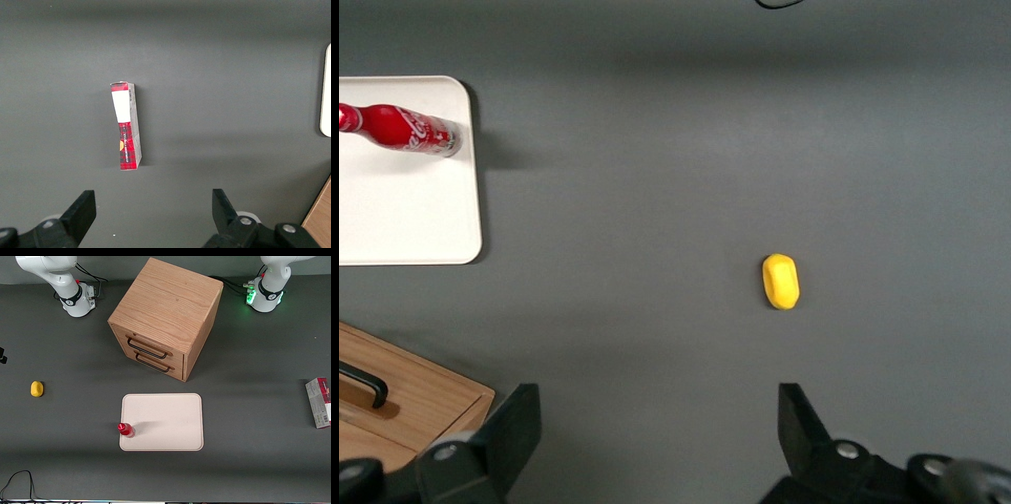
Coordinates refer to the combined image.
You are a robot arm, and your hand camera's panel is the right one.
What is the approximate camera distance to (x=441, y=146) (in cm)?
53.7

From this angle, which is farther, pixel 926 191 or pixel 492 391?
pixel 492 391

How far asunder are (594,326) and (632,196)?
0.205 metres

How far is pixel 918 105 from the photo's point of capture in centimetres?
57.1

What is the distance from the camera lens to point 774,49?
0.560m

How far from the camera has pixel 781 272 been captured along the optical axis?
56.1cm

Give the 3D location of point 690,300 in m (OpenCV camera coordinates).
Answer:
(0.015, 0.073, 0.614)

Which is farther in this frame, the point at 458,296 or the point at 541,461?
the point at 541,461

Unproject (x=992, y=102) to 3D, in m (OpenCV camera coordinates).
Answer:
(0.445, -0.214, 0.570)

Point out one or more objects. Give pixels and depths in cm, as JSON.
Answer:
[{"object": "bottle", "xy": [402, 128], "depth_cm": 46.2}, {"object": "tray", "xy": [402, 210], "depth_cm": 59.5}]

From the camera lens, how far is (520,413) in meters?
0.124

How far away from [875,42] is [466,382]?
0.782 m

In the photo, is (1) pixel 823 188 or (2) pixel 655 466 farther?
(2) pixel 655 466

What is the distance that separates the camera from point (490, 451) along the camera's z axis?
0.106m

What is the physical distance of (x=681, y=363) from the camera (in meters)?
0.628

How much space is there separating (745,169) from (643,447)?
1.523 ft

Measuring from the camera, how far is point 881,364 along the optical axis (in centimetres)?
62.8

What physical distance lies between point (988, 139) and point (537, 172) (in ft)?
2.141
